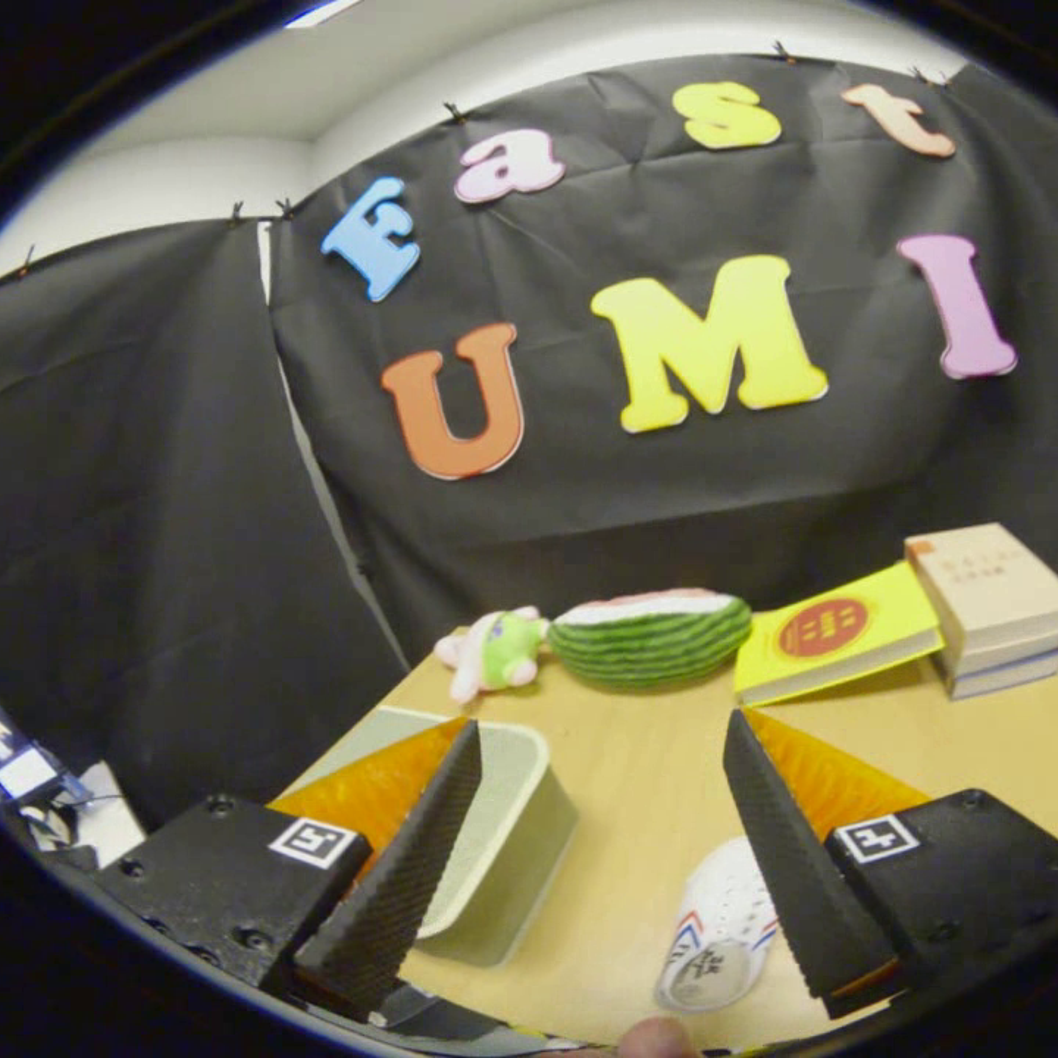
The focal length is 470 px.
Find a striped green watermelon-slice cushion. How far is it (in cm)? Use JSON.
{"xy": [650, 635], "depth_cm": 59.6}
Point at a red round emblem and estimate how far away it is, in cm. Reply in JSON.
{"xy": [829, 634], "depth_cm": 54.9}
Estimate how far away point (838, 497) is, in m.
0.709
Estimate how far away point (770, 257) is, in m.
0.595
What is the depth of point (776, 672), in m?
0.545
